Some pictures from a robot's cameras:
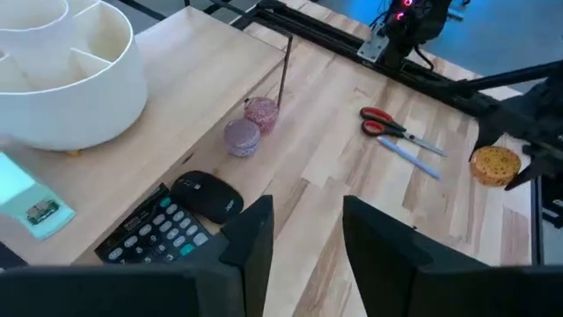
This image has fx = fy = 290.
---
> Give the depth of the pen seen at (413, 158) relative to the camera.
570mm or so.
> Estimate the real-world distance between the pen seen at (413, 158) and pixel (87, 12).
Approximately 560mm.
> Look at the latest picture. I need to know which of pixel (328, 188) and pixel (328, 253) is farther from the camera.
Pixel (328, 188), it's more distant.
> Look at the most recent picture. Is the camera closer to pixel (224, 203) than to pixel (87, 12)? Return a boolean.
false
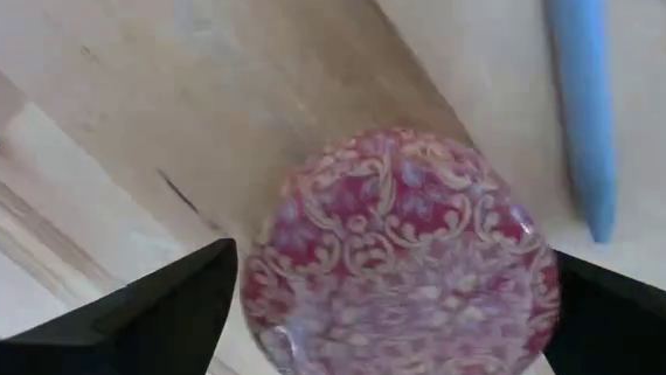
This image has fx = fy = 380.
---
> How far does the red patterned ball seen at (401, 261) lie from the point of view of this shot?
The camera is 74mm from the red patterned ball seen at (401, 261).
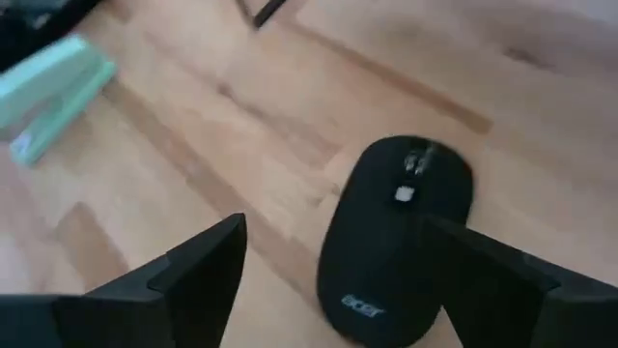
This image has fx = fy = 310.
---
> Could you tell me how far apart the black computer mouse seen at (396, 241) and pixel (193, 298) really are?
It comes to 124mm.
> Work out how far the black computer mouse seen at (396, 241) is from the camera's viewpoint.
About 167mm.
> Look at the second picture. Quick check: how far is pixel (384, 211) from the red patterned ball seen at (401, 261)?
My estimate is 11mm.
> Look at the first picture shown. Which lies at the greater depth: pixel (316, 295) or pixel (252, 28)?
It would be pixel (252, 28).
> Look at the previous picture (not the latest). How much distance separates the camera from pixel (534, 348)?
Approximately 78mm.
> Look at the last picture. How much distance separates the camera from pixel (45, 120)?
The camera is 288mm from pixel (45, 120).
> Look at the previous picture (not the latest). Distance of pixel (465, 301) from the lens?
76mm.
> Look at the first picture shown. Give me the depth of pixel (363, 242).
I'd say 84mm.
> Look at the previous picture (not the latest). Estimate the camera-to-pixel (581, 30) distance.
It's about 85mm away.
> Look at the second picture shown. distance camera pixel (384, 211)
Roughly 72mm from the viewpoint.
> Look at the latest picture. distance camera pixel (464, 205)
Somewhere near 169mm.
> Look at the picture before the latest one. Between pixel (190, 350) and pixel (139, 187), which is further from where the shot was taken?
I think pixel (139, 187).
